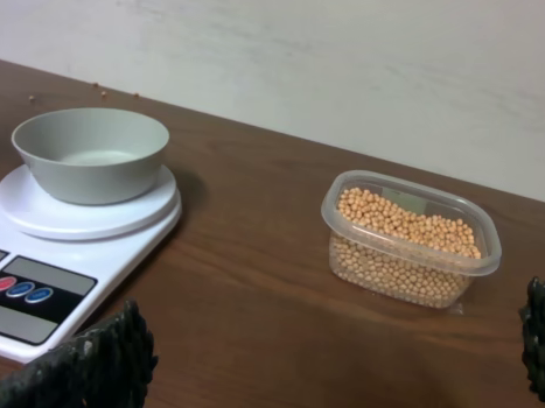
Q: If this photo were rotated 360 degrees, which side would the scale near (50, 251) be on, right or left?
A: Left
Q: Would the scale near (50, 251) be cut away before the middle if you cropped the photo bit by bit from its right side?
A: No
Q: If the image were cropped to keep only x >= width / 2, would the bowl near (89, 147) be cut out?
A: Yes
